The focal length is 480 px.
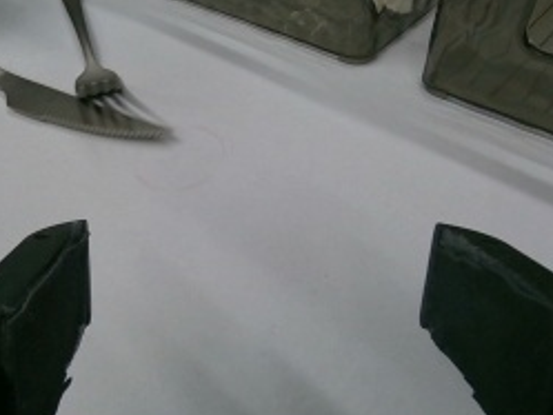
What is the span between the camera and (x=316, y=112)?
0.214 metres

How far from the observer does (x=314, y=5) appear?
228 millimetres

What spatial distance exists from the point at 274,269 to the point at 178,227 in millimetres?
40

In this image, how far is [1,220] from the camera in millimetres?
182

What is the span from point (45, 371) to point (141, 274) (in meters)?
0.093

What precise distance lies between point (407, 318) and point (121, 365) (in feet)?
0.289

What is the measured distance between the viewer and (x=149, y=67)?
0.804 feet

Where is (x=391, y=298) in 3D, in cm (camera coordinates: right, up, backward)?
(3.5, -2.8, -15.5)

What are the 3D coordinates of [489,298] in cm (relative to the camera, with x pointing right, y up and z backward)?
(3.4, -1.5, -8.4)

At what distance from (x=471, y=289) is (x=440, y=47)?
5.67 inches

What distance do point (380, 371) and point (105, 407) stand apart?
8.0cm

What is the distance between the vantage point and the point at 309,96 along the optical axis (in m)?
0.221

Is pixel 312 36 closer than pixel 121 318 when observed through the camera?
No

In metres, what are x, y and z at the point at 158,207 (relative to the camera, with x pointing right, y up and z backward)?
(-0.046, 0.000, -0.183)

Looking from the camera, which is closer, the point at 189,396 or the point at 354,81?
the point at 189,396

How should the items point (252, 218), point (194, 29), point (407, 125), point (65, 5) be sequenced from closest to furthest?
point (252, 218)
point (407, 125)
point (194, 29)
point (65, 5)

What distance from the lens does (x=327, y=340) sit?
147mm

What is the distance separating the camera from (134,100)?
22.8 cm

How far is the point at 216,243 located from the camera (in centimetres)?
17.1

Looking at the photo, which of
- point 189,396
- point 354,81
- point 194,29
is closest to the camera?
point 189,396

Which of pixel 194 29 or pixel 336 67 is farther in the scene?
pixel 194 29

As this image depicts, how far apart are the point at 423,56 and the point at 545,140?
0.068 m

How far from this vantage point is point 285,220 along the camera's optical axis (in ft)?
0.579
